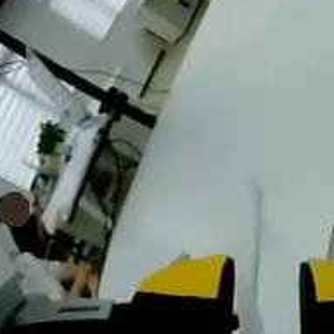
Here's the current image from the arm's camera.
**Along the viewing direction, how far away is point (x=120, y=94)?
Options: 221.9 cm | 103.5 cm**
103.5 cm

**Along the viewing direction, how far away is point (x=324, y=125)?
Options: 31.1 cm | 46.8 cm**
31.1 cm

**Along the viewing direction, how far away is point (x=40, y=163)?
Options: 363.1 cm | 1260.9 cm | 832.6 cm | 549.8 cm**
363.1 cm

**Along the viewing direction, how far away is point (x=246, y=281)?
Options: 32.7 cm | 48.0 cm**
32.7 cm

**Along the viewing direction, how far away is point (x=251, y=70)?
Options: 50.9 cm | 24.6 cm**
50.9 cm

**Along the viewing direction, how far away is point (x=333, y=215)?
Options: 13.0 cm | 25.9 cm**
25.9 cm

